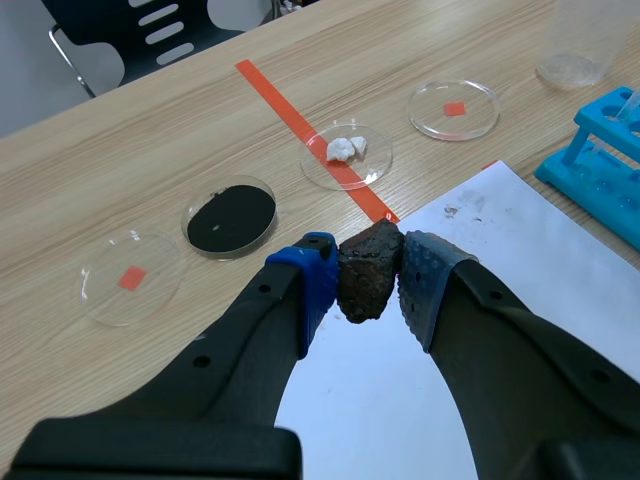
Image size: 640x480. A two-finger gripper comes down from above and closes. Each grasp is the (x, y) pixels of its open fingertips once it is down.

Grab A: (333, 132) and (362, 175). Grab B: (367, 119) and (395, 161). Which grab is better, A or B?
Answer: A

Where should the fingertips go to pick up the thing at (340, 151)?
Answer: [[312, 161], [380, 142]]

